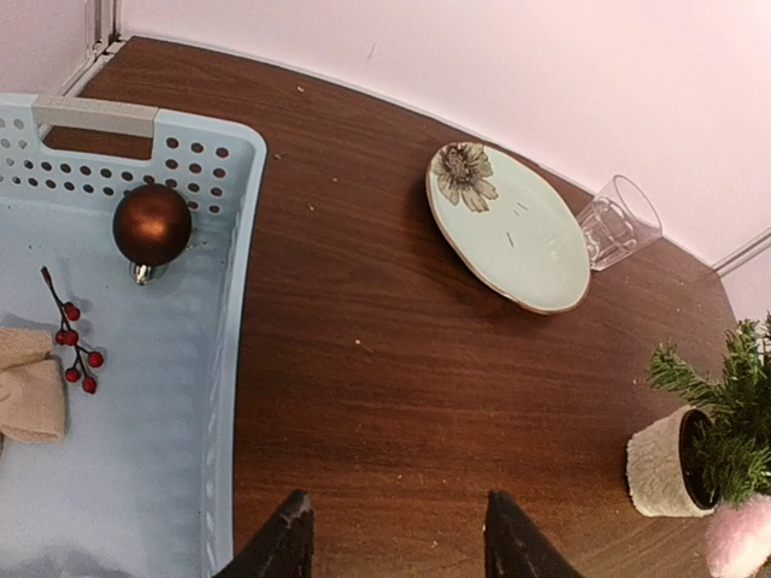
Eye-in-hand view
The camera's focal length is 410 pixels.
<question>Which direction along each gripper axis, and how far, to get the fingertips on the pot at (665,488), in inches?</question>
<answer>Right 9 inches / down 6 inches / forward 5 inches.</answer>
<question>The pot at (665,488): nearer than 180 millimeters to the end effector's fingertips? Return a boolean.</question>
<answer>False</answer>
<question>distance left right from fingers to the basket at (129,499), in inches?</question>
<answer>Left 5 inches.</answer>
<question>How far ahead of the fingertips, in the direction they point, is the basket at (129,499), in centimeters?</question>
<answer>4 centimeters.</answer>
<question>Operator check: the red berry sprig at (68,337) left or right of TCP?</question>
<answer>Left.</answer>
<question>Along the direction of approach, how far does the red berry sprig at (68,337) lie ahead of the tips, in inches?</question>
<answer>3 inches.</answer>
